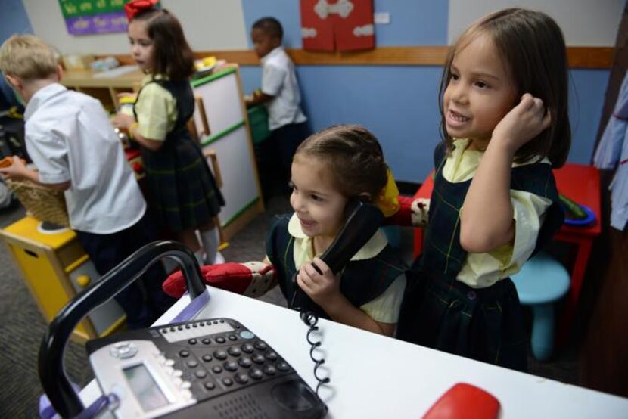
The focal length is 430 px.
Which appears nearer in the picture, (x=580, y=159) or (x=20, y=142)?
(x=580, y=159)

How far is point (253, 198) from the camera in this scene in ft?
8.31

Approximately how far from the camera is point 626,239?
106 centimetres

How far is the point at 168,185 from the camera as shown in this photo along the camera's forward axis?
169cm

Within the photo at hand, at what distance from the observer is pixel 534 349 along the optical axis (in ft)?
4.81

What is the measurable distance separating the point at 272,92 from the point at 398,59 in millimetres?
728

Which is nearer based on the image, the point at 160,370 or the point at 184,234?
the point at 160,370

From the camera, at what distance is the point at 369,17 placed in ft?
7.45

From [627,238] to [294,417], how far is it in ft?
3.27

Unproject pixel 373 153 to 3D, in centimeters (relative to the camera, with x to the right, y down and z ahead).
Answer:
(10, -9, 74)

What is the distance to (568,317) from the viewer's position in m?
1.45

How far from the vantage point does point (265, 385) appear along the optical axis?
0.46 metres

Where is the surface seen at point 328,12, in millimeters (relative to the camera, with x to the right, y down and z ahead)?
(80, -1066, 2342)

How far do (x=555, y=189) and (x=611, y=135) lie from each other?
26.2 inches

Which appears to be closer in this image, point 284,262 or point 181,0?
point 284,262

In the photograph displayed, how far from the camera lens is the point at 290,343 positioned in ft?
1.88

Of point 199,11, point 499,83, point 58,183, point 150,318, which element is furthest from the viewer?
point 199,11

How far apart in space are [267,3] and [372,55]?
0.70 metres

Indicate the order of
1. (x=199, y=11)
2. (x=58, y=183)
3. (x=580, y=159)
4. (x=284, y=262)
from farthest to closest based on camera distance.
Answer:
1. (x=199, y=11)
2. (x=580, y=159)
3. (x=58, y=183)
4. (x=284, y=262)

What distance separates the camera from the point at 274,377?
48cm

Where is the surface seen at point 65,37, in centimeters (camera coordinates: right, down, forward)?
(-195, -135, 340)

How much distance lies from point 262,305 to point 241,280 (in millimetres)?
127

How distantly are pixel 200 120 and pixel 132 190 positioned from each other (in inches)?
24.0
